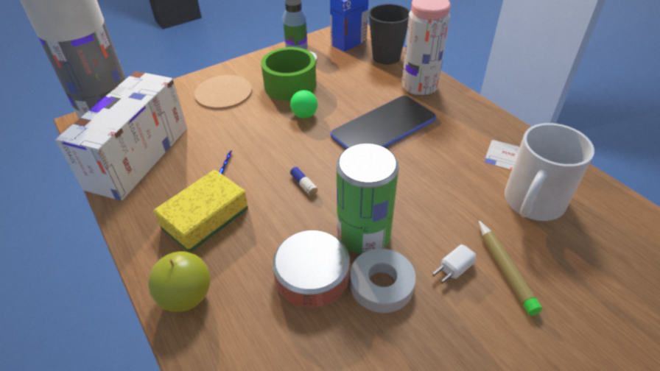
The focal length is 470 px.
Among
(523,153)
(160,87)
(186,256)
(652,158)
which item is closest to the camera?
(186,256)

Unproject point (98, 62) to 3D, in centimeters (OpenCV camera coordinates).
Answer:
(-32.6, -17.2, 66.4)

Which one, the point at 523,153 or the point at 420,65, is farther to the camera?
the point at 420,65

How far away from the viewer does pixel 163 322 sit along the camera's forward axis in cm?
50.4

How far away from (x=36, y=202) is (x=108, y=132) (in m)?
1.527

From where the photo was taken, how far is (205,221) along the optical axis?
56.2 cm

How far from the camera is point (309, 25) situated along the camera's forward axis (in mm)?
2836

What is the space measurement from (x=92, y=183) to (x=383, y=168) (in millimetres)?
395

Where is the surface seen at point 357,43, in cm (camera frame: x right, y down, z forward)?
(5.3, -27.4, 90.9)

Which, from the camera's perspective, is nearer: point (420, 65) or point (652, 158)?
point (420, 65)

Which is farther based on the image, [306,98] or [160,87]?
[306,98]

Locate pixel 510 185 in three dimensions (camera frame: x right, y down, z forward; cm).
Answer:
(23.1, 0.0, 60.2)

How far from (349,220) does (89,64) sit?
0.434m

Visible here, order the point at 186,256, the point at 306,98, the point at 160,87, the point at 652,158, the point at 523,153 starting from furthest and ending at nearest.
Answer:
1. the point at 652,158
2. the point at 306,98
3. the point at 160,87
4. the point at 523,153
5. the point at 186,256

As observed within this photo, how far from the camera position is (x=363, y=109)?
2.514ft

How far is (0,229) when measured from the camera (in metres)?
1.747

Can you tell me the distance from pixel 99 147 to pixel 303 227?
0.265 m

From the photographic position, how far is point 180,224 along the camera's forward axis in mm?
554

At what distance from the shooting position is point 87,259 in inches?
64.69

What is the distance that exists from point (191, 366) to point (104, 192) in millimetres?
286

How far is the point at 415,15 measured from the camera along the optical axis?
70.2cm

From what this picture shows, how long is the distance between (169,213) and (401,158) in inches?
12.80

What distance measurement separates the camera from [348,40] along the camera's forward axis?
0.886 meters
